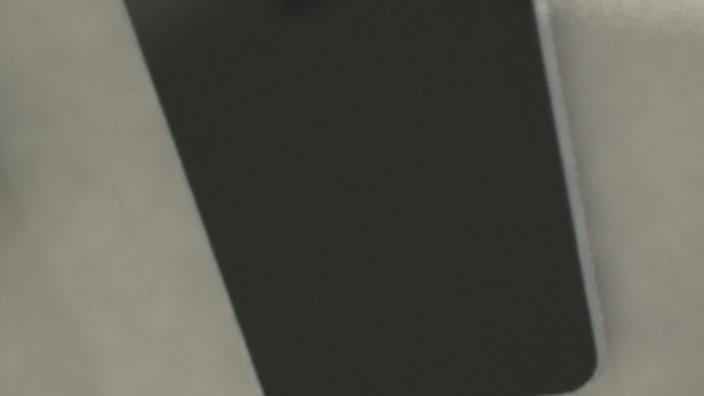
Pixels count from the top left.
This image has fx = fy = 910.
Q1. i need the depth for the point at (156, 54)
A1. It's about 16.7 centimeters away.

Q2. Checking: how far is the point at (121, 76) from the point at (179, 244)?
A2. About 3.7 centimeters, straight-line.

Q3. Say whether the point at (3, 344) sits closer to the lens than the phone seen at (376, 176) does. Answer yes or no.
A3. No.

Q4. Would the point at (692, 240) be more than 39 centimeters from the camera in this shot? Answer yes or no.
A4. No.

Q5. 20 centimeters — is the point at (396, 206) closer than that to the camera? Answer yes or no.
A5. Yes.

Q6. How far away does the point at (694, 391) sit from the point where this was shot?
A6. Estimated at 18.6 centimeters.

Q7. Can you tell how far the point at (179, 244) is from the camera?
A7. Roughly 19.3 centimeters.

Q8. What's the distance to the point at (121, 76) from the camera position?
A8. 17.9 centimeters from the camera.

